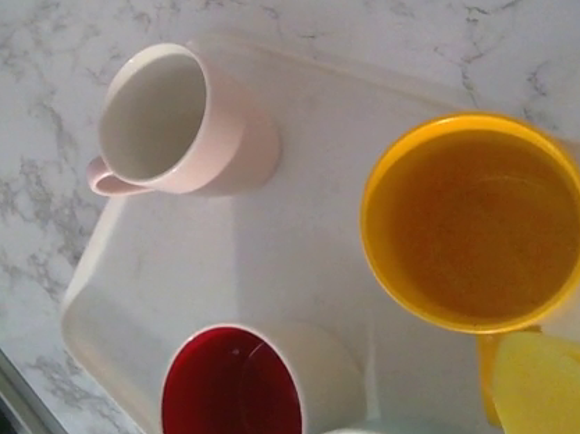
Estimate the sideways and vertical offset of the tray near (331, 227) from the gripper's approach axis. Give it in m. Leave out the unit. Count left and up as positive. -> [-0.065, -0.112]
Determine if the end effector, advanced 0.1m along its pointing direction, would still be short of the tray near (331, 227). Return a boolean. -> True
